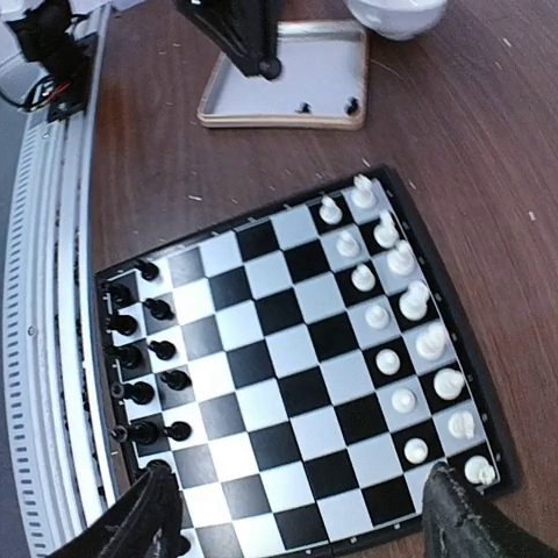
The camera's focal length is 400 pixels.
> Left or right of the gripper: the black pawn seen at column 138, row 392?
left
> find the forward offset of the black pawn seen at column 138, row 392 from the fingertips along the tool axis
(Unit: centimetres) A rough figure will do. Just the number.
16
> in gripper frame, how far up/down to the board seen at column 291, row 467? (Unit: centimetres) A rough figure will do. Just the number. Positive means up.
-14
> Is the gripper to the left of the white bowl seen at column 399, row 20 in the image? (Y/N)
Y
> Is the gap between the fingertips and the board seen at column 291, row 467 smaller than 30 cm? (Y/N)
Y
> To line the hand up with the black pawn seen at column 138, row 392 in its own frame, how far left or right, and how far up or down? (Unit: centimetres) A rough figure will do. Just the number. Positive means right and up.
[-12, -11]
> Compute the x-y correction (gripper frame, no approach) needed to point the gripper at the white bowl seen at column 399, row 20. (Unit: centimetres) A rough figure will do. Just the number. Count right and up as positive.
[11, 20]
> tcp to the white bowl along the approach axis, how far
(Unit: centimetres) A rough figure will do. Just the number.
37
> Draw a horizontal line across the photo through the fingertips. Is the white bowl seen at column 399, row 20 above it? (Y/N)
Y
